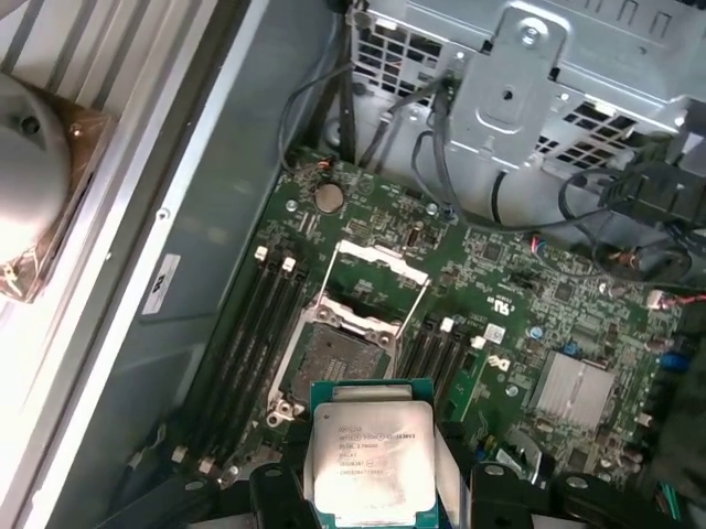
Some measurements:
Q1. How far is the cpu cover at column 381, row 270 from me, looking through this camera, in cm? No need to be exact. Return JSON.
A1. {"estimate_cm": 31}

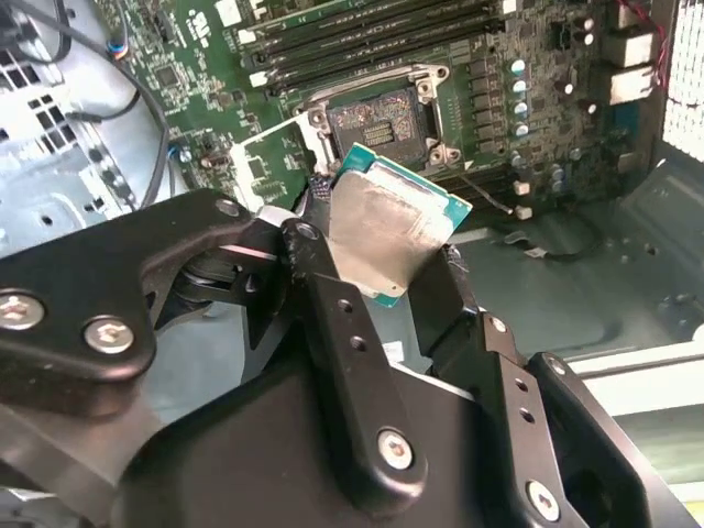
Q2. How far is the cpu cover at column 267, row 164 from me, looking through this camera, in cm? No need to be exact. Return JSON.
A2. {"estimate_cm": 31}

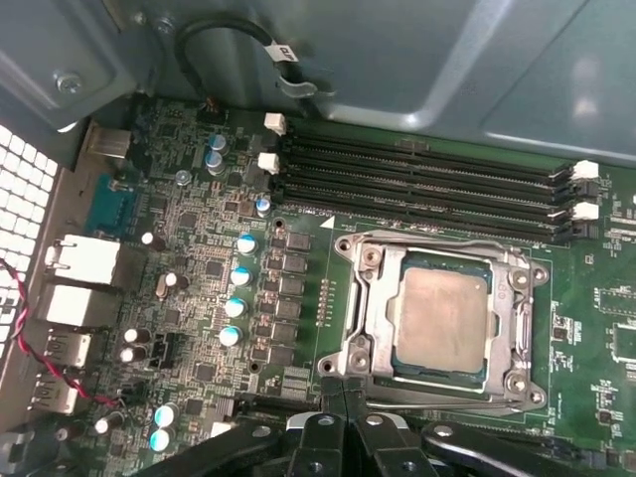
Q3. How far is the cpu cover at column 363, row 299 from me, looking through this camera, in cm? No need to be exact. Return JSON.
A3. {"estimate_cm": 18}

